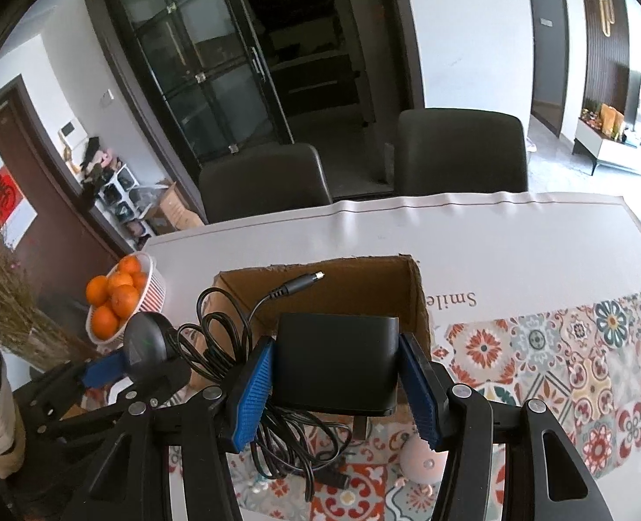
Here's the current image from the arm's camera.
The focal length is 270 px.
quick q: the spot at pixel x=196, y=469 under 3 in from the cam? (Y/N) Y
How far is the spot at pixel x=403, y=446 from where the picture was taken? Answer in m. 0.250 m
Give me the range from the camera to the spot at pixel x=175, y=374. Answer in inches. 5.2 in
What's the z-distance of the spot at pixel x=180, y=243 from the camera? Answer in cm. 66.9 cm
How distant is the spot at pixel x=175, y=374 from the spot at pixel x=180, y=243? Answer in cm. 62.4 cm
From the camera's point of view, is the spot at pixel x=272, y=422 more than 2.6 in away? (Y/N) Y
